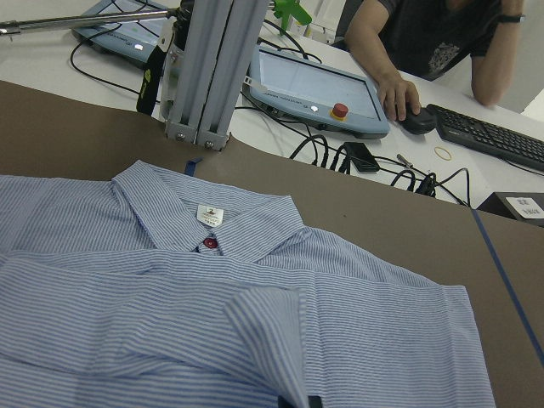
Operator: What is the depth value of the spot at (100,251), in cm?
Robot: About 32.1 cm from the camera.
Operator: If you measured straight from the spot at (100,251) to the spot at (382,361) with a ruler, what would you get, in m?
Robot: ~0.256 m
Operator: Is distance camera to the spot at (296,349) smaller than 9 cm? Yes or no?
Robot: No.
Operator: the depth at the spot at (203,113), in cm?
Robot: The spot at (203,113) sits about 42.2 cm away.
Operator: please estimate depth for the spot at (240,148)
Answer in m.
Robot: Maybe 0.475 m.
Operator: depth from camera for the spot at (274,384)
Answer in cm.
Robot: The depth is 17.0 cm.
